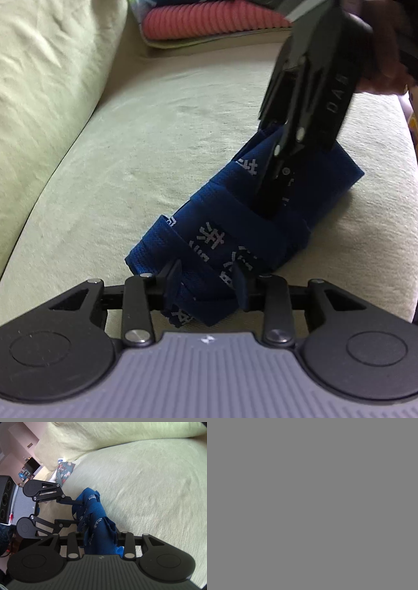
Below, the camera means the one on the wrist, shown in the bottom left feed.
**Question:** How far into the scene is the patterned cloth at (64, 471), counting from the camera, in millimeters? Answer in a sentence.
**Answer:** Seen from the camera, the patterned cloth at (64, 471) lies at a depth of 547 millimeters.

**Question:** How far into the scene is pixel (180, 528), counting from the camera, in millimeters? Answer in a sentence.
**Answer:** Seen from the camera, pixel (180, 528) lies at a depth of 108 millimeters.

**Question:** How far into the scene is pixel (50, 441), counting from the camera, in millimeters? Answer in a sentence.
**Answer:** Seen from the camera, pixel (50, 441) lies at a depth of 603 millimeters.

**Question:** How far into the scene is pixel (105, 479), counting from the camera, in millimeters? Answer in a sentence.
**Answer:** Seen from the camera, pixel (105, 479) lies at a depth of 284 millimeters.

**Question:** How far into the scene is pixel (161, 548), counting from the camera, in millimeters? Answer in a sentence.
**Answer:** Seen from the camera, pixel (161, 548) lies at a depth of 55 millimeters.

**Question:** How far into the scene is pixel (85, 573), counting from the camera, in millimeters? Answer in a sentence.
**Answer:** Seen from the camera, pixel (85, 573) lies at a depth of 41 millimeters.

